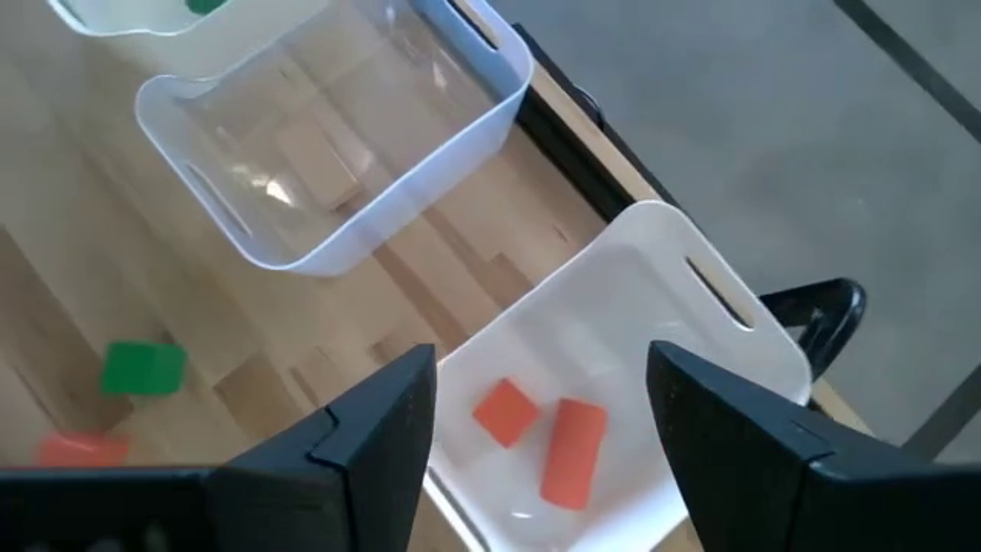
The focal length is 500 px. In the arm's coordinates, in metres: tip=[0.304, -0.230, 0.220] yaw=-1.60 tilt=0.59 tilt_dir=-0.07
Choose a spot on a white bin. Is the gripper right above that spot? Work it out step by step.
White bin: pixel (624, 298)
Spot straight below the gripper: (507, 382)
Gap right in the image ~ 0.081 m
Gap up in the image ~ 0.057 m
Image right, in the arm's axes = (cos(yaw), sin(yaw)) = (cos(-1.60), sin(-1.60)) = (-0.029, -1.000)
Image up, in the arm's axes = (-sin(yaw), cos(yaw)) = (1.000, -0.029)
Move = gap right * image right + gap up * image up = 0.081 * (-0.029, -1.000) + 0.057 * (1.000, -0.029) = (0.055, -0.083) m
New position = tip + move = (0.304, -0.230) + (0.055, -0.083) = (0.359, -0.313) m
Length of the move = sqrt(0.055**2 + (-0.083)**2) = 0.100 m
Lined up (within 0.02 m)? 0.100 >= 0.02, so no
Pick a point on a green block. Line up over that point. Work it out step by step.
Green block: pixel (144, 365)
Spot straight below the gripper: (507, 382)
Gap right in the image ~ -0.216 m
Gap up in the image ~ 0.007 m
Image right, in the arm's axes = (cos(yaw), sin(yaw)) = (cos(-1.60), sin(-1.60)) = (-0.029, -1.000)
Image up, in the arm's axes = (-sin(yaw), cos(yaw)) = (1.000, -0.029)
Move = gap right * image right + gap up * image up = -0.216 * (-0.029, -1.000) + 0.007 * (1.000, -0.029) = (0.013, 0.216) m
New position = tip + move = (0.304, -0.230) + (0.013, 0.216) = (0.317, -0.014) m
Length of the move = sqrt(0.013**2 + 0.216**2) = 0.216 m
Lined up already (within 0.02 m)? 0.216 >= 0.02, so no
